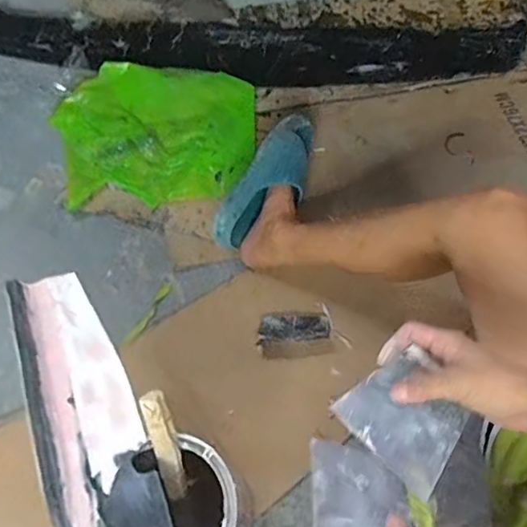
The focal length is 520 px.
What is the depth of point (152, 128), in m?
0.95
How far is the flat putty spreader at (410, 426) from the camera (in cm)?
46.2
